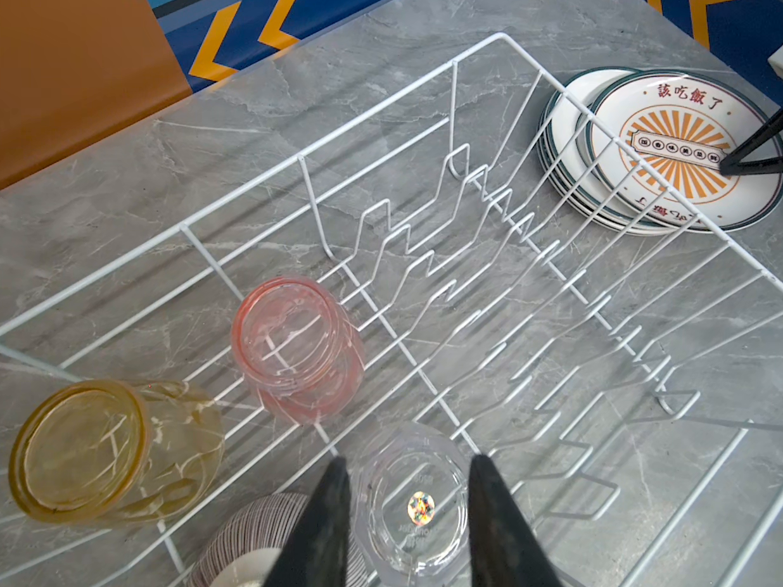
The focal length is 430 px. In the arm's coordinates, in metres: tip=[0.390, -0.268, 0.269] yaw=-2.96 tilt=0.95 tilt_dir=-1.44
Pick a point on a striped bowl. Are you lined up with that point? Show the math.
Striped bowl: pixel (235, 548)
Where the gripper would land, going straight down: (387, 480)
Gap right in the image ≈ -0.084 m
Gap up in the image ≈ -0.031 m
Image right, in the arm's axes = (cos(yaw), sin(yaw)) = (cos(-2.96), sin(-2.96)) = (-0.984, -0.181)
Image up, in the arm's axes = (-sin(yaw), cos(yaw)) = (0.181, -0.984)
Move = gap right · image right + gap up · image up = -0.084 · (-0.984, -0.181) + (-0.031) · (0.181, -0.984) = (0.077, 0.046) m
Target = tip + move = (0.390, -0.268) + (0.077, 0.046) = (0.467, -0.222) m
Distance to move = √(0.077² + 0.046²) = 0.090 m
Lined up (within 0.02 m)? 0.090 ≥ 0.02, so no
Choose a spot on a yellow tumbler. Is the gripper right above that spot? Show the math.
Yellow tumbler: pixel (101, 450)
Where the gripper would land, going straight down: (387, 480)
Gap right in the image ≈ -0.145 m
Gap up in the image ≈ 0.013 m
Image right, in the arm's axes = (cos(yaw), sin(yaw)) = (cos(-2.96), sin(-2.96)) = (-0.984, -0.181)
Image up, in the arm's axes = (-sin(yaw), cos(yaw)) = (0.181, -0.984)
Move = gap right · image right + gap up · image up = -0.145 · (-0.984, -0.181) + 0.013 · (0.181, -0.984) = (0.145, 0.013) m
Target = tip + move = (0.390, -0.268) + (0.145, 0.013) = (0.535, -0.255) m
Distance to move = √(0.145² + 0.013²) = 0.146 m
Lined up (within 0.02 m)? 0.146 ≥ 0.02, so no
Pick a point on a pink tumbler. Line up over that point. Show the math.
Pink tumbler: pixel (299, 345)
Where the gripper would land, going straight down: (387, 480)
Gap right in the image ≈ -0.051 m
Gap up in the image ≈ 0.063 m
Image right, in the arm's axes = (cos(yaw), sin(yaw)) = (cos(-2.96), sin(-2.96)) = (-0.984, -0.181)
Image up, in the arm's axes = (-sin(yaw), cos(yaw)) = (0.181, -0.984)
Move = gap right · image right + gap up · image up = -0.051 · (-0.984, -0.181) + 0.063 · (0.181, -0.984) = (0.062, -0.053) m
Target = tip + move = (0.390, -0.268) + (0.062, -0.053) = (0.452, -0.321) m
Distance to move = √(0.062² + (-0.053)²) = 0.082 m
Already lined up (within 0.02 m)? 0.082 ≥ 0.02, so no
